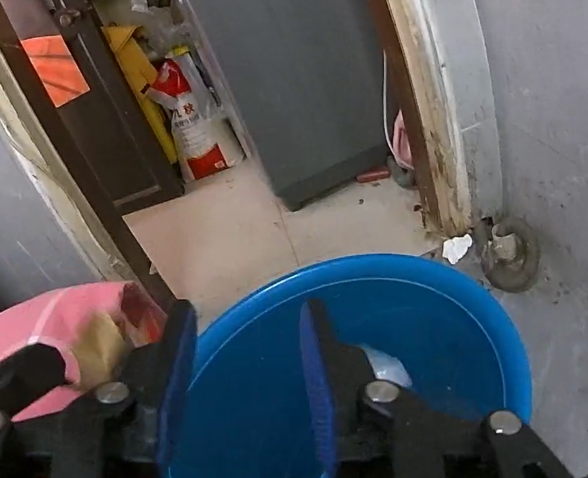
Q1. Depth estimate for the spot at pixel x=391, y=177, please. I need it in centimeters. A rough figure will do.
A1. 119 cm

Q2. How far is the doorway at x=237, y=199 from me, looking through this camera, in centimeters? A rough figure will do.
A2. 141 cm

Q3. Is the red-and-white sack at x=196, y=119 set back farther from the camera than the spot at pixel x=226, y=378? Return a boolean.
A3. True

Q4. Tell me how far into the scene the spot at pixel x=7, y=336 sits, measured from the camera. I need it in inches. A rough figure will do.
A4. 11 in

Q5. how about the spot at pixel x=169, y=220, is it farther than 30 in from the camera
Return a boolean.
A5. True

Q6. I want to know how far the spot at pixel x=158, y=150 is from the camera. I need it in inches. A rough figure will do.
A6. 59 in

